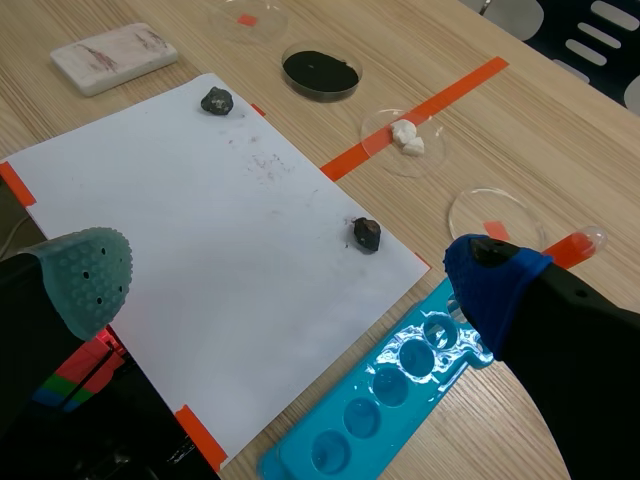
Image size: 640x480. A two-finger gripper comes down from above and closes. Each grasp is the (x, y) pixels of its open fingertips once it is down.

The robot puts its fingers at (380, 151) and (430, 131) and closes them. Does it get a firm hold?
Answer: Yes

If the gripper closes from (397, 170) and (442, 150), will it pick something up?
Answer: No

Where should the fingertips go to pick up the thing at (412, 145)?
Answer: [[387, 145], [421, 135]]

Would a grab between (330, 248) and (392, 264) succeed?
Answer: No

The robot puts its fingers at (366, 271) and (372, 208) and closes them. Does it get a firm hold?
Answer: Yes

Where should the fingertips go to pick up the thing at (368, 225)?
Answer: [[339, 224], [391, 248]]

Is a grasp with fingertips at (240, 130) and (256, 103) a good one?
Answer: No

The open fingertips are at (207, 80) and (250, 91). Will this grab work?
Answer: No

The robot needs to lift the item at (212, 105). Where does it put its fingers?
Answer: [[190, 98], [245, 115]]

